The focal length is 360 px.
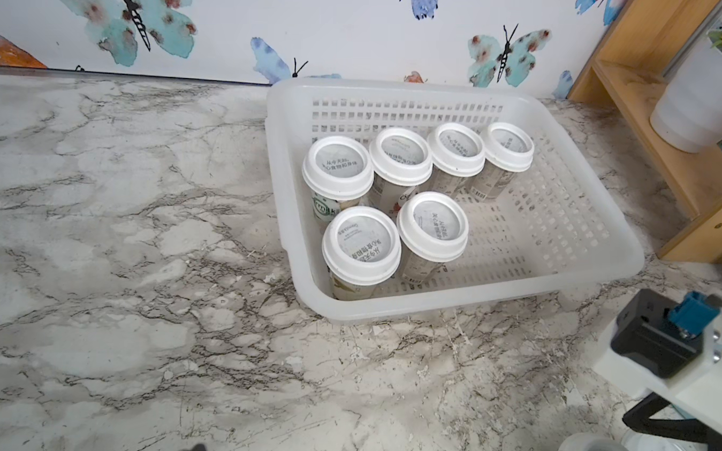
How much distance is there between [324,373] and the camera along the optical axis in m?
0.323

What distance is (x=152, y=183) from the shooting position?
16.35 inches

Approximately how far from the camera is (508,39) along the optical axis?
2.050 ft

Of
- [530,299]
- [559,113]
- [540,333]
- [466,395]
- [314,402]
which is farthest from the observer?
[559,113]

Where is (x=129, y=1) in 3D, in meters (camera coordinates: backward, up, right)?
(-0.481, 0.252, -0.280)

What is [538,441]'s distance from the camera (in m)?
0.319

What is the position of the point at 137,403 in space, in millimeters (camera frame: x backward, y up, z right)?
(-284, -135, -180)

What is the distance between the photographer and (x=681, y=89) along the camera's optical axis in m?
0.522

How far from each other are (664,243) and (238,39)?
0.683m

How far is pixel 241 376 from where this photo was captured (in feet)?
1.014

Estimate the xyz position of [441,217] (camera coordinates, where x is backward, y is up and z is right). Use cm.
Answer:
(-34.2, 0.5, 7.8)

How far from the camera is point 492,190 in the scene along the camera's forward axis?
47.6 cm

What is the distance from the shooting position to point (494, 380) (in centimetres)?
34.9

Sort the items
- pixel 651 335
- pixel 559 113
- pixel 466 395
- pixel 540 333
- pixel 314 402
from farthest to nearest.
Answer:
pixel 559 113, pixel 540 333, pixel 466 395, pixel 314 402, pixel 651 335

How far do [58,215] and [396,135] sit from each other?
350mm

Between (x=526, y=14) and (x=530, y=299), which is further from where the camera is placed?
(x=526, y=14)

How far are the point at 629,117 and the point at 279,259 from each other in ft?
1.969

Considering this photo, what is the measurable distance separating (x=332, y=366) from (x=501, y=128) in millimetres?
336

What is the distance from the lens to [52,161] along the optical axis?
1.340 ft

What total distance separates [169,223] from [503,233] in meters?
0.397

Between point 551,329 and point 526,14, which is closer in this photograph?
point 551,329

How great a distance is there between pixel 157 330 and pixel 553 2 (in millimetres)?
696

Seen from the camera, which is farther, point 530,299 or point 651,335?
point 530,299
